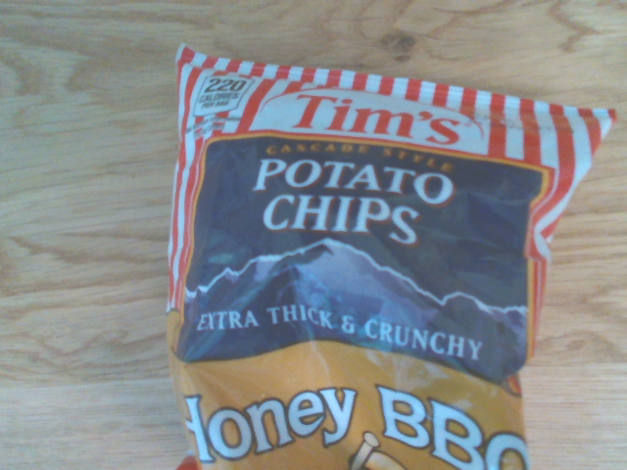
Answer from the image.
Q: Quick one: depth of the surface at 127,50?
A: 8.5 inches
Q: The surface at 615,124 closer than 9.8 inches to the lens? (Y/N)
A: Y
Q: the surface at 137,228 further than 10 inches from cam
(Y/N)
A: N
